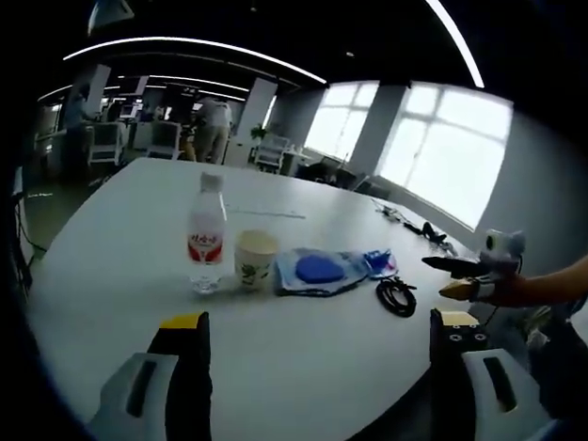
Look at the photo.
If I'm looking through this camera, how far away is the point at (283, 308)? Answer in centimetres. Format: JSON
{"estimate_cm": 28.8}
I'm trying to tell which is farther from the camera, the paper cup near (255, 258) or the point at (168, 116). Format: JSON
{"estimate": "point at (168, 116)"}
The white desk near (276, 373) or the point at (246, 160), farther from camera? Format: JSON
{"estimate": "point at (246, 160)"}
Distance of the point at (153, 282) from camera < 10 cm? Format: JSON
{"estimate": false}
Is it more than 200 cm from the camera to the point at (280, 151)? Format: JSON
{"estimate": true}
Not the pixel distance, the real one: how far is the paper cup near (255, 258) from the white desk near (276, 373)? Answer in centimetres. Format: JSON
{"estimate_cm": 15.9}
